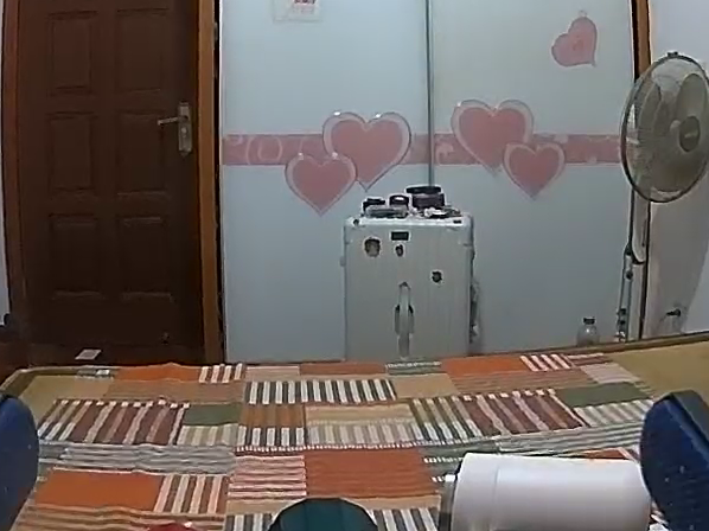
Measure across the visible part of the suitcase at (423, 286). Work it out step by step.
Actual size ≈ 36.1 cm
Edge pixels: (344, 286), (472, 286)
Apparent size = 472 - 344 = 128 px
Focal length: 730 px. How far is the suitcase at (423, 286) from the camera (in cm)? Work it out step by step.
Depth = focal length × actual size / apparent size = 730 × 36.1 / 128 = 205.9 cm
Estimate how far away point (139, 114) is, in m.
2.88
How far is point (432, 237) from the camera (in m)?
2.02
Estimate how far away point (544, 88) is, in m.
2.43
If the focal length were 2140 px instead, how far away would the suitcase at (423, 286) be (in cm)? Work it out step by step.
Depth = focal length × actual size / apparent size = 2140 × 36.1 / 128 = 603.5 cm
